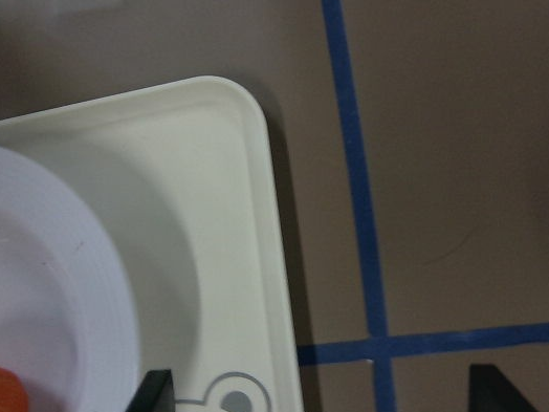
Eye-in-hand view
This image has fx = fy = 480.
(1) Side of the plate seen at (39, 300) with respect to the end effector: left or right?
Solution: left
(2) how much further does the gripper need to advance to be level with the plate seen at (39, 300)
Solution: about 10.8 cm
